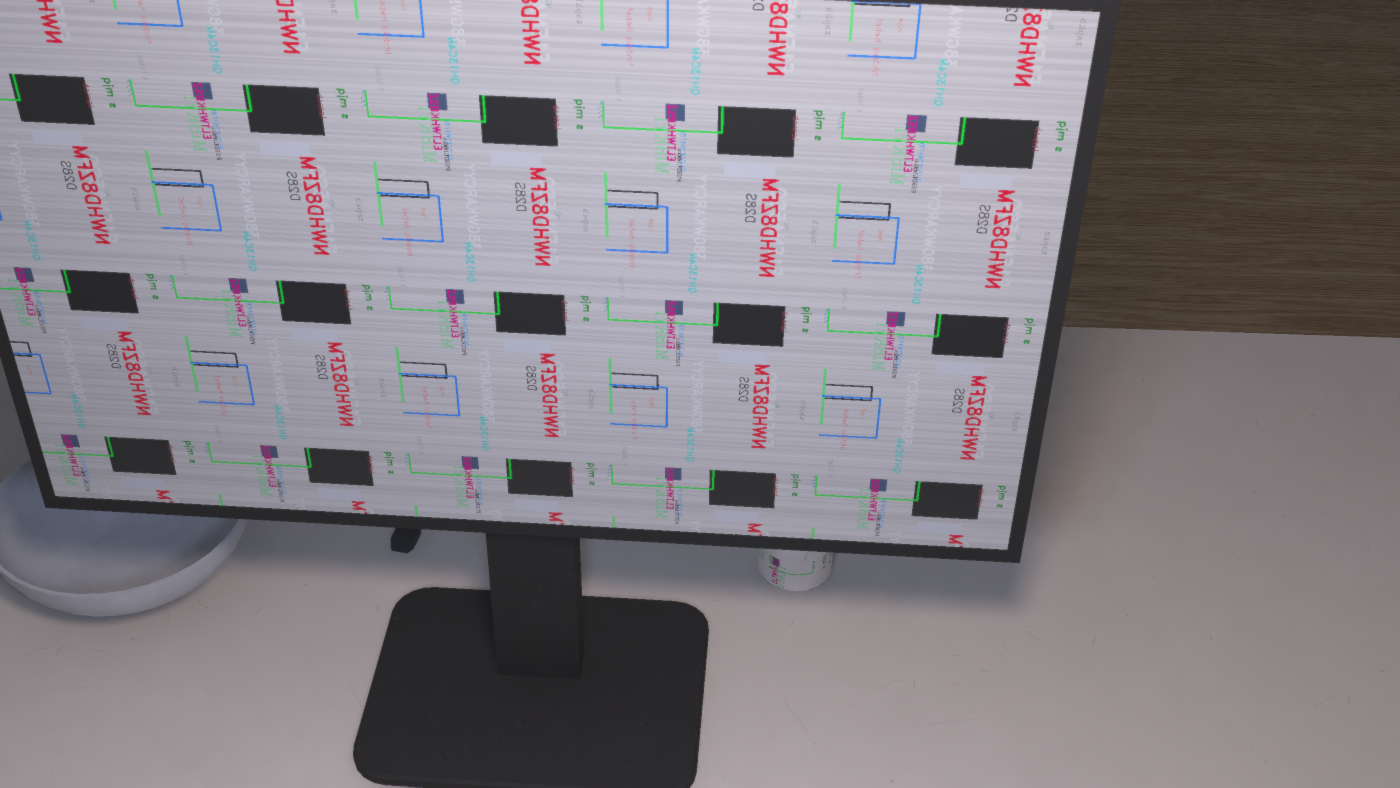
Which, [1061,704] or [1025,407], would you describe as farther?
[1061,704]

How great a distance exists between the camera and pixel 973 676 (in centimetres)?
116.8

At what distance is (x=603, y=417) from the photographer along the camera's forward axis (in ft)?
3.256

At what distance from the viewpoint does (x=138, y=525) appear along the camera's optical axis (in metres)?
1.266

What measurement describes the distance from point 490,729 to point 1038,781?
352 millimetres

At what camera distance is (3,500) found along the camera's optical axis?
1219 millimetres

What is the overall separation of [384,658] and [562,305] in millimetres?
341

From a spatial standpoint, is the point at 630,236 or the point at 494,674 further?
the point at 494,674

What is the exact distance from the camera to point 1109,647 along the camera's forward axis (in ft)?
3.906

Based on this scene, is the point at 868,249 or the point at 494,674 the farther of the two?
the point at 494,674

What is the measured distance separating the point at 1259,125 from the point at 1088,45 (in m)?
2.669

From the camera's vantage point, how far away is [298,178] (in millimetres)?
905

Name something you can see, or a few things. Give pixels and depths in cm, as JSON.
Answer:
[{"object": "monitor", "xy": [547, 307], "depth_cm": 94.6}]

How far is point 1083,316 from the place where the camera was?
282.3 centimetres

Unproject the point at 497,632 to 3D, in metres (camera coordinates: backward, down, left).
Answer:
(-1.125, 0.155, 0.132)

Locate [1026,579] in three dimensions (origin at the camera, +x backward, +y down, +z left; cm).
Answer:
(-124.1, 13.3, -23.5)

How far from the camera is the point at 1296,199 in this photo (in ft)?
10.213

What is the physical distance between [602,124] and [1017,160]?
0.689ft
